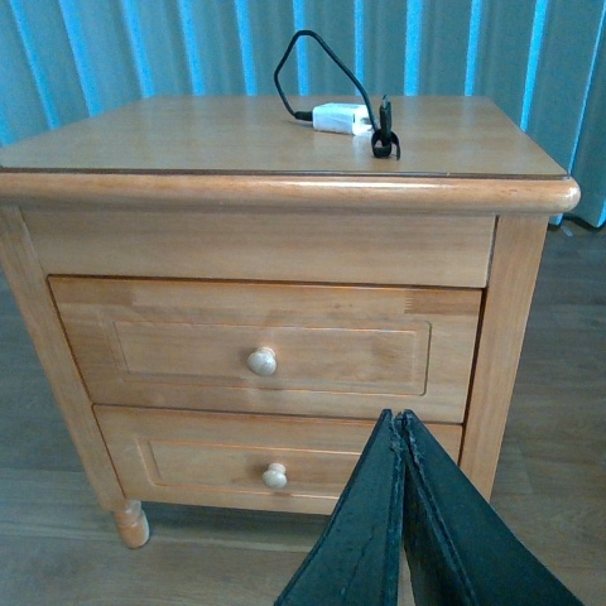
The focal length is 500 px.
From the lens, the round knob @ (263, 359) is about 17 inches away.
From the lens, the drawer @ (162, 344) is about 18 inches away.
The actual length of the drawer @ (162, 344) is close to 14 inches.
